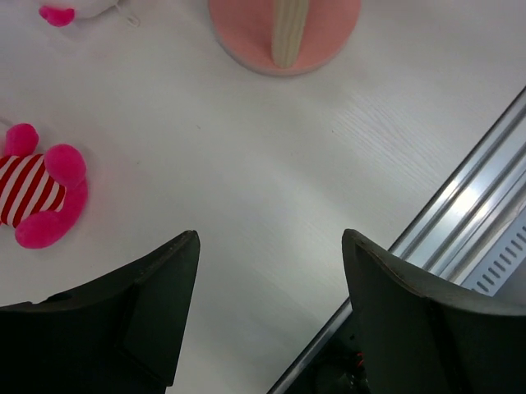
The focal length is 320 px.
If the camera pans right, will the pink-legged toy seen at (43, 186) drift toward the middle of the frame? Answer in JSON.
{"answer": "no"}
To get the pink-legged toy more centred, should the arm rotate the camera a bit right? Answer in JSON.
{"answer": "no"}
